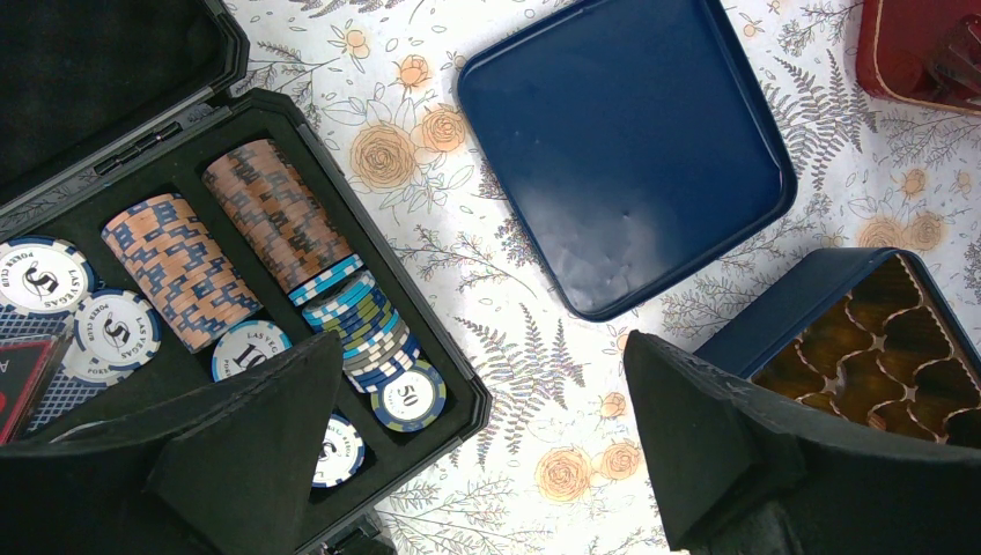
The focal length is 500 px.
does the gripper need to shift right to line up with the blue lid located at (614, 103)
yes

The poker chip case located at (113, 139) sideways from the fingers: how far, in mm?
left: 176

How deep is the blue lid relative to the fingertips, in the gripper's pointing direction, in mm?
219

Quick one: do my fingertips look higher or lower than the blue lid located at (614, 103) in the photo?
lower

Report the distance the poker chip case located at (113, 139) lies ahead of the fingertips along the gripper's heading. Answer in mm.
118

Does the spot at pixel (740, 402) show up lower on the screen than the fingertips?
yes

